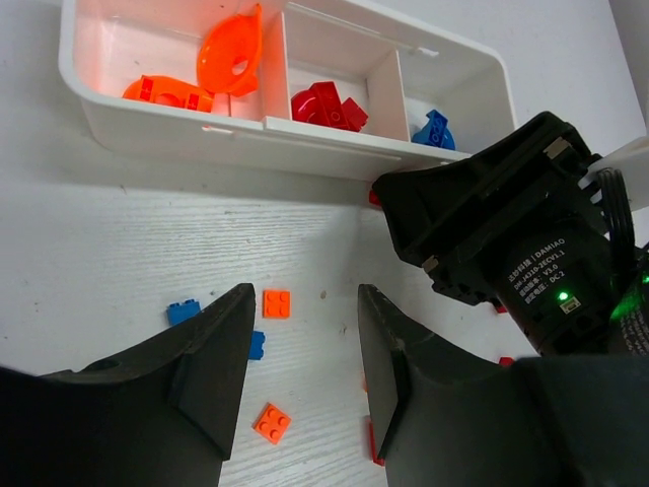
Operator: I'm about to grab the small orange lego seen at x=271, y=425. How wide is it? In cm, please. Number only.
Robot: 1.7
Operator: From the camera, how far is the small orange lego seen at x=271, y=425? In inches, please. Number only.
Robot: 8.7
